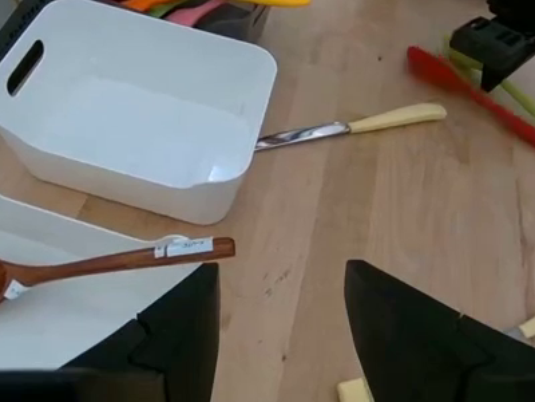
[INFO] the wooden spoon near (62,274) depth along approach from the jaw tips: 14.5 centimetres
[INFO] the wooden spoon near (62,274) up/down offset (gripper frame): 8.2 centimetres down
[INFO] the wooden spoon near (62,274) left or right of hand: left
